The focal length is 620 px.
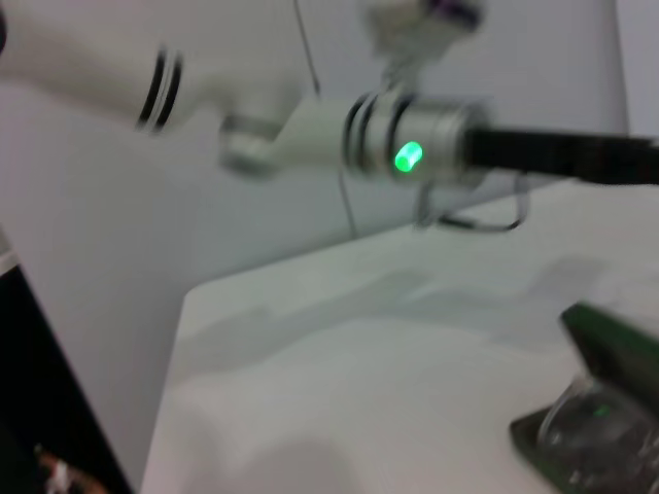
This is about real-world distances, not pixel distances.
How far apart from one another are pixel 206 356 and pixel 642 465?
377 mm

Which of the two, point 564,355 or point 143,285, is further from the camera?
point 143,285

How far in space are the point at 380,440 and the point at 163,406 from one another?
199 mm

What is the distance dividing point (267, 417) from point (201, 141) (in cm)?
35.8

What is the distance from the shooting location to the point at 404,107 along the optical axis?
0.415 meters

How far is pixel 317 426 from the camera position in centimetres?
44.5

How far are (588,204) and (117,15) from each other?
0.548m

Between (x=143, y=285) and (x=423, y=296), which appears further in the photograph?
(x=143, y=285)

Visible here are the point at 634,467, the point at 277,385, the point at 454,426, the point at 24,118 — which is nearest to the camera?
the point at 634,467

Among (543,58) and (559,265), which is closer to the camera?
(559,265)

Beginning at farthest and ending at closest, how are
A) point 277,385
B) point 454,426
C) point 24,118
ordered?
point 24,118
point 277,385
point 454,426

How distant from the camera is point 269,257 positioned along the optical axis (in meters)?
0.775

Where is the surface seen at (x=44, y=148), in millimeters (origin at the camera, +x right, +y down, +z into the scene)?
(-312, -107, 674)

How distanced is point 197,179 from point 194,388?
0.915 ft

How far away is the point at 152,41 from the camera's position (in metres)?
0.654

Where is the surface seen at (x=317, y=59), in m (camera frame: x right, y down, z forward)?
(-0.021, -0.212, 0.698)

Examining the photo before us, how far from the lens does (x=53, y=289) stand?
72.9cm

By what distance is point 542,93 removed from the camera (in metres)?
0.766

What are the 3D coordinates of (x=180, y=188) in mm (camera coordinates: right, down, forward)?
(-180, -69, 722)

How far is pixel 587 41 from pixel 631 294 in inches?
14.81

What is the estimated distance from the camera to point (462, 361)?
1.581 ft

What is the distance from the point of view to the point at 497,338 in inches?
19.80

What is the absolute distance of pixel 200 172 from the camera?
720 mm
